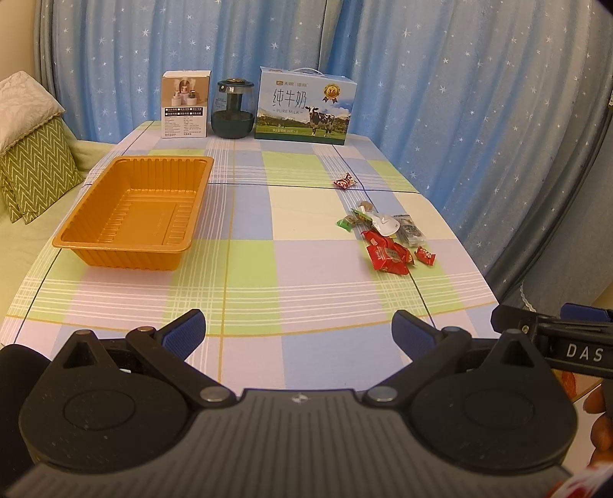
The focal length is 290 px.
Input: distance pixel column 210, row 192 and pixel column 486, row 175
(in inches)
Output: 44.5 in
Input: I want to know how far pixel column 96, row 271 is from the camera. (in inches)
Output: 13.5 in
Input: Range to pixel column 486, row 175 in inches?
Output: 40.9 in
Input: Which is farther from the spot the photo was taken from, pixel column 236, row 333 or pixel column 453, row 58?
Output: pixel column 453, row 58
